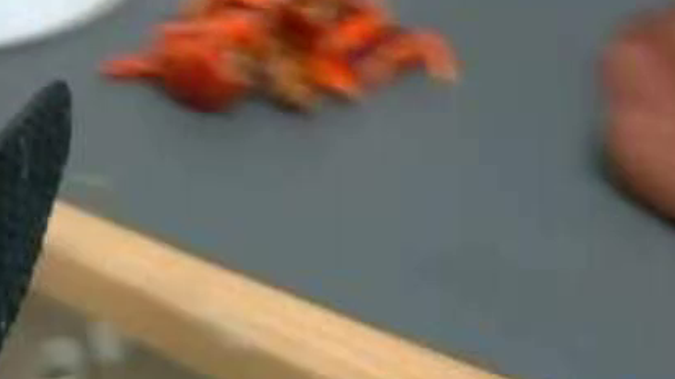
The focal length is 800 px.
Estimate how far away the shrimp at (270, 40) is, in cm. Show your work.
Physical span ≈ 16.7 cm
Edge pixels: (115, 76), (389, 14)
Apparent span = √((389 - 115)² + (76 - 14)²) = 281 px
Distance = focal length × physical span / apparent span = 800 × 16.7 / 281 = 47.5 cm
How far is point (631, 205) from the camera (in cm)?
36.8
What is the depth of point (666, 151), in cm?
36.5
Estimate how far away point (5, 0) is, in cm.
46.4
